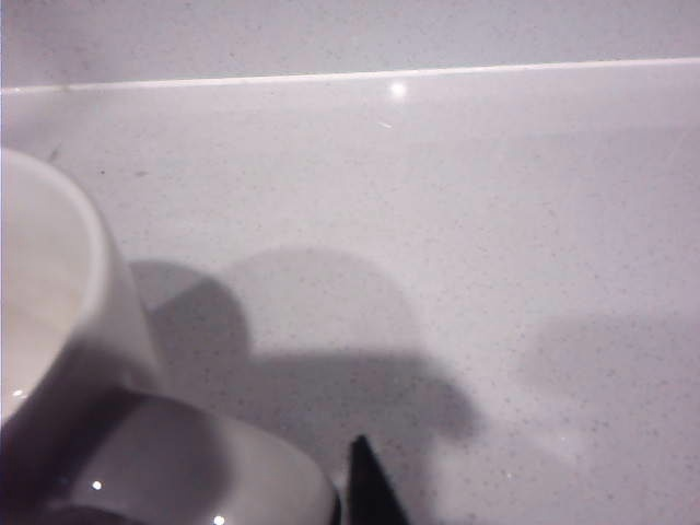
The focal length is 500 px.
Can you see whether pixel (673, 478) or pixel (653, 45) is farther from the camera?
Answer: pixel (653, 45)
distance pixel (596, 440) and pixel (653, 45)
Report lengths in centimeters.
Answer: ~28.5 cm
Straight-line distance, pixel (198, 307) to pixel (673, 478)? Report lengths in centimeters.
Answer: ~16.6 cm
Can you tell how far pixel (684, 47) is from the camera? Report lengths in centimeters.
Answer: ~33.0 cm
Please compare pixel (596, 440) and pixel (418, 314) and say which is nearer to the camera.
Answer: pixel (596, 440)
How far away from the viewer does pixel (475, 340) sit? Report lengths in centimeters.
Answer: ~18.1 cm
